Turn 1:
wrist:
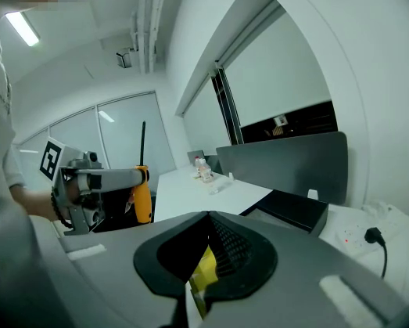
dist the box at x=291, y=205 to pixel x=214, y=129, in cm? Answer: About 115 cm.
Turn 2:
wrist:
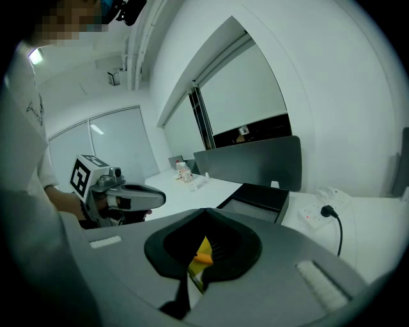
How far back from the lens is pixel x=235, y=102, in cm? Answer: About 67 cm.
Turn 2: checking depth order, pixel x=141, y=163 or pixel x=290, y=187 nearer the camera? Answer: Pixel x=290, y=187.
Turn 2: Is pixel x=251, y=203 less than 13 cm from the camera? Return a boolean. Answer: False
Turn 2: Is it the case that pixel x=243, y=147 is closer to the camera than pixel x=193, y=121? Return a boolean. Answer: True
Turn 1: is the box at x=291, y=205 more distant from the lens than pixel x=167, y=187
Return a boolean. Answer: False
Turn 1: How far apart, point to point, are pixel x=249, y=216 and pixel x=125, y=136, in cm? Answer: About 237 cm.
